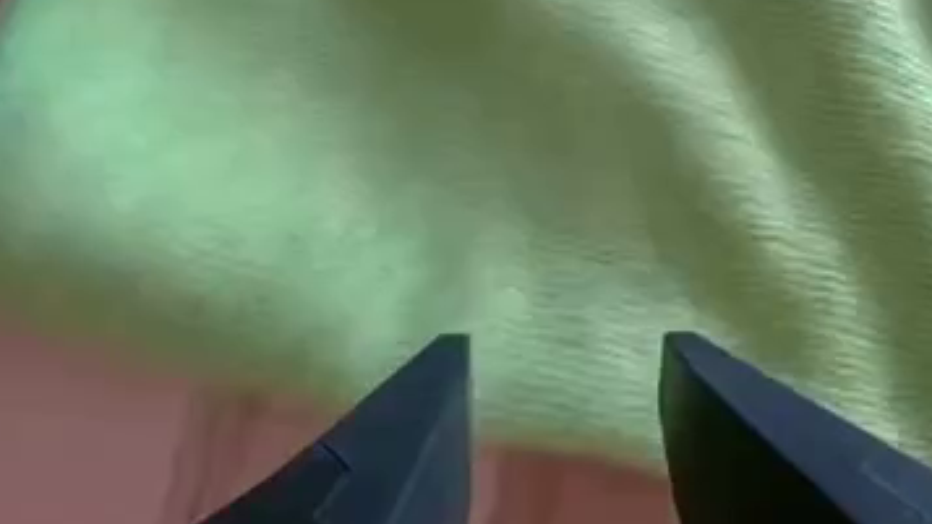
The distance separating the lime-green towel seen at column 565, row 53 from the fingertips is 67 mm.
